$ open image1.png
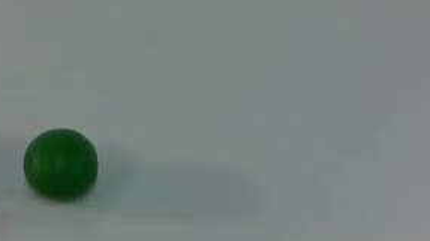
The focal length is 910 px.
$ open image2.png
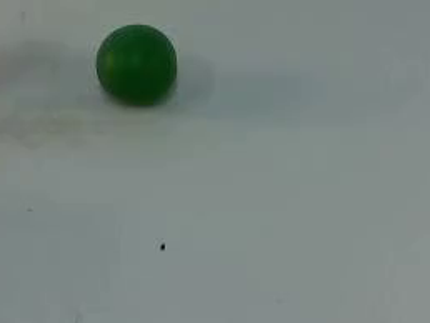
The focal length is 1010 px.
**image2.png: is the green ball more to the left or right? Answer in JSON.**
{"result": "left"}

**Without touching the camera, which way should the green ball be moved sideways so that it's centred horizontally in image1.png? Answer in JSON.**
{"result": "right"}

